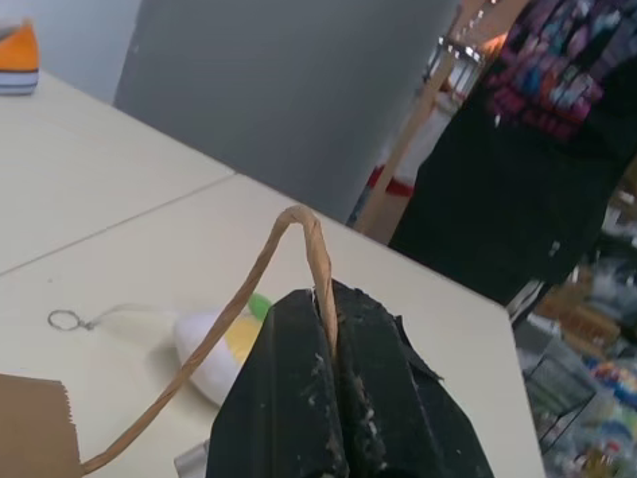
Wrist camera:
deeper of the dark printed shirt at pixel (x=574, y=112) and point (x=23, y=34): The dark printed shirt at pixel (x=574, y=112).
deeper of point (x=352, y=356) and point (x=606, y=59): Point (x=606, y=59).
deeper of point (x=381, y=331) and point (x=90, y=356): Point (x=90, y=356).
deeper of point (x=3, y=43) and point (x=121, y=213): Point (x=3, y=43).
